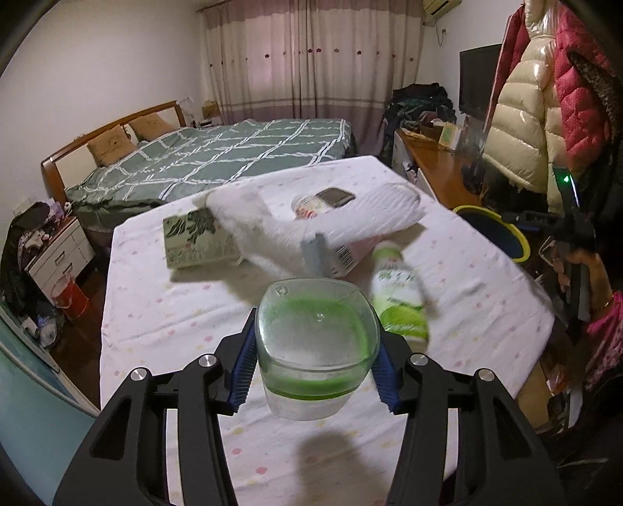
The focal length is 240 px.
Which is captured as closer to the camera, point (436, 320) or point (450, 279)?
point (436, 320)

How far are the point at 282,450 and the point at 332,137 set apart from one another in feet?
5.349

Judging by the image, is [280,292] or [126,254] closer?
[280,292]

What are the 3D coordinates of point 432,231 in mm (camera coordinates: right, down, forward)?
(208, -41, 363)

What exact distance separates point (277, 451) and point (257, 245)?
199 millimetres

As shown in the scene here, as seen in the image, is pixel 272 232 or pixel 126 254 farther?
pixel 126 254

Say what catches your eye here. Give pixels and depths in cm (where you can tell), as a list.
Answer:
- paper cup (306,202): 35.5 cm
- green band (314,389)
- white dotted tablecloth (164,311): 25.3 cm
- leaf-print box (195,243): 28.9 cm
- dark phone (335,195): 39.8 cm
- pink packet (351,257): 26.3 cm

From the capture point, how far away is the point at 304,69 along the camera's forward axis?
2.333 m

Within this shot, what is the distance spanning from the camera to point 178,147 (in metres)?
1.736

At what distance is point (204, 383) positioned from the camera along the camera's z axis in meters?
0.062

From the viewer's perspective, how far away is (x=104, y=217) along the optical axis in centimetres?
108.0

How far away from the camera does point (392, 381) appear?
6.6 centimetres

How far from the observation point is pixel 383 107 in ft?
8.066

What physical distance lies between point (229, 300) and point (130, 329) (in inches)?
5.65

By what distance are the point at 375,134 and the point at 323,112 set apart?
72.3 cm

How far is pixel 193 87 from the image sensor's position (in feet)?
8.072

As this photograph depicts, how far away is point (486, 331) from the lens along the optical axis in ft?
0.706

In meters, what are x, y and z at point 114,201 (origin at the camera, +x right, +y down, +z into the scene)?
(-1.134, -0.318, 1.028)
